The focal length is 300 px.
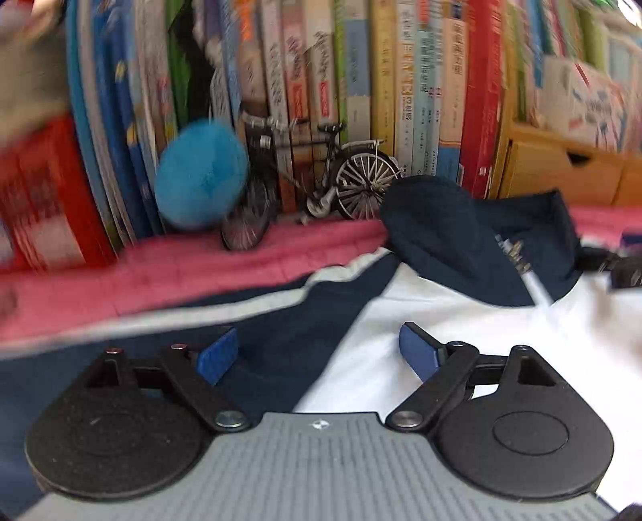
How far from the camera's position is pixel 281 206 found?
0.823ft

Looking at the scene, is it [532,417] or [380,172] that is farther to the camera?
[380,172]

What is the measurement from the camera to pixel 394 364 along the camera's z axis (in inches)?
5.48

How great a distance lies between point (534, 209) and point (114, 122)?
1.139ft

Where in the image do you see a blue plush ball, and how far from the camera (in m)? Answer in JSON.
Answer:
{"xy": [200, 172], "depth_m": 0.194}

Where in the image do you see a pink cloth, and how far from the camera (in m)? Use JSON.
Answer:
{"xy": [161, 276], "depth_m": 0.229}

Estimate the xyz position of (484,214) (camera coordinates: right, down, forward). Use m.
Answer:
(0.137, -0.038, 0.223)

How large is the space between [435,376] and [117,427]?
8.4cm

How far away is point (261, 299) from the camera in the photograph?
204mm

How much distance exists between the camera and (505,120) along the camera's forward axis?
0.218m

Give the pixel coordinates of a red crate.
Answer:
(36, 192)

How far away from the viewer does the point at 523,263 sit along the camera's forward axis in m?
0.193

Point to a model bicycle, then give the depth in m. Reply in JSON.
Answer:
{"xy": [321, 180], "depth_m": 0.255}

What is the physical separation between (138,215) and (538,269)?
322mm

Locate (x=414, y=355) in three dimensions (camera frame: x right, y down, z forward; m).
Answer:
(0.041, 0.042, 0.123)

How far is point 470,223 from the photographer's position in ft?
0.588

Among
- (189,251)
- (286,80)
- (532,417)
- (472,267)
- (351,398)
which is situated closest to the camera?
(532,417)

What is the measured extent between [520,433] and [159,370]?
0.098m

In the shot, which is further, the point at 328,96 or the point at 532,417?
the point at 328,96

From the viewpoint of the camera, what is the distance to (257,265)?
0.231 meters

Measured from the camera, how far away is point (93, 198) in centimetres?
19.0
